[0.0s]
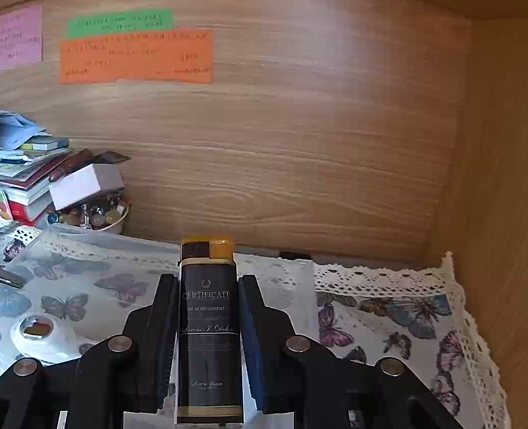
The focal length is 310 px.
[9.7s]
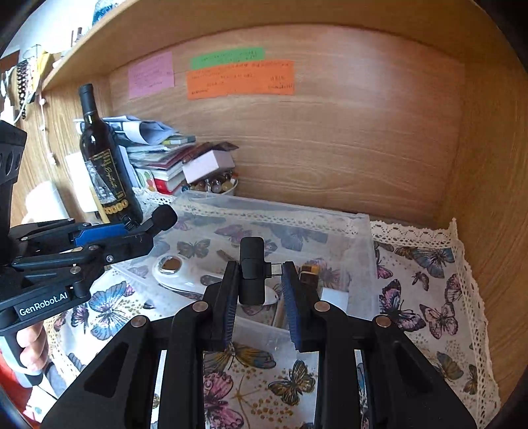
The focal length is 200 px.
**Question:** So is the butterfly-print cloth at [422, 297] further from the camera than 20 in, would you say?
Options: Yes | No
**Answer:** No

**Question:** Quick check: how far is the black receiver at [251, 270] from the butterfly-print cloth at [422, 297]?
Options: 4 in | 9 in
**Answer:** 9 in

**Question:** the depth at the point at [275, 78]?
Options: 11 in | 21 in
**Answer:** 11 in

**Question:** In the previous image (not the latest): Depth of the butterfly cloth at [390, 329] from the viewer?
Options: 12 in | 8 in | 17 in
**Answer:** 12 in

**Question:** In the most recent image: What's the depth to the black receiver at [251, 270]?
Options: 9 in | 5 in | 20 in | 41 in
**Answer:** 5 in

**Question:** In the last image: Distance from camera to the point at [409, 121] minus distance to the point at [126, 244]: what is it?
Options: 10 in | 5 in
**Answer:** 5 in

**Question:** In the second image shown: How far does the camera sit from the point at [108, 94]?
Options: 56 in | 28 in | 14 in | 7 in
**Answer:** 14 in

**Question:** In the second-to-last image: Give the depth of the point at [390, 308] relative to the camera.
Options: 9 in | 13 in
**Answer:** 13 in

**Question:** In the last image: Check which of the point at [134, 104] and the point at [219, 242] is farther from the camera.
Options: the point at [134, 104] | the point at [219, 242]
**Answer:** the point at [134, 104]

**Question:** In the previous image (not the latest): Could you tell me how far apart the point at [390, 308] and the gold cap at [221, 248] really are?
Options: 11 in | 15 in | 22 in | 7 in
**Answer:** 11 in

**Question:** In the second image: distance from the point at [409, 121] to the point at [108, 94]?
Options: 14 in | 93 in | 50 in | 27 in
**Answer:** 27 in

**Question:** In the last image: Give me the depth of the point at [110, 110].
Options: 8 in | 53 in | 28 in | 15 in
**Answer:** 15 in

